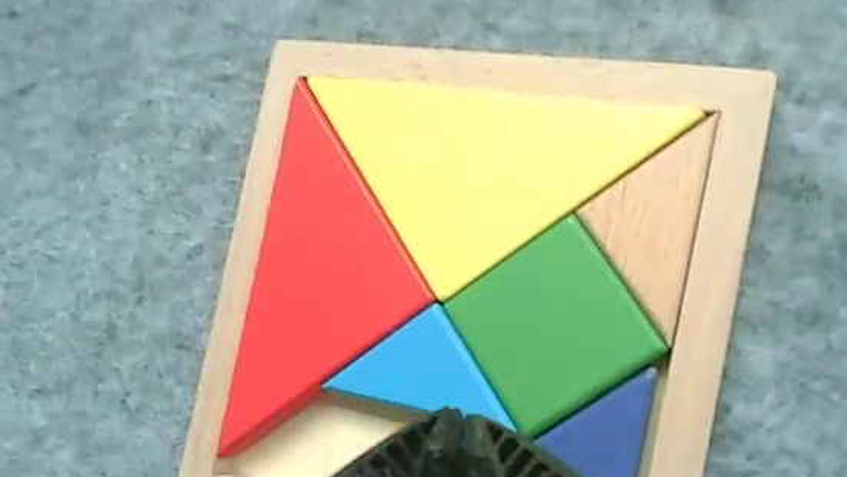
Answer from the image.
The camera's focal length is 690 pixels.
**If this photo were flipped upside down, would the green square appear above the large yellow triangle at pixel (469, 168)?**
Yes

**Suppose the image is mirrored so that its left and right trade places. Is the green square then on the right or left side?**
Left

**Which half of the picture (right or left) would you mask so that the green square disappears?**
Right

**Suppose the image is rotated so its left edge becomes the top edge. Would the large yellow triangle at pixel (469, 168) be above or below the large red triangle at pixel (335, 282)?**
Below

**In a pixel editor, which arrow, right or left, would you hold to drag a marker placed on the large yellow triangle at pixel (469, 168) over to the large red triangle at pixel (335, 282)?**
Left

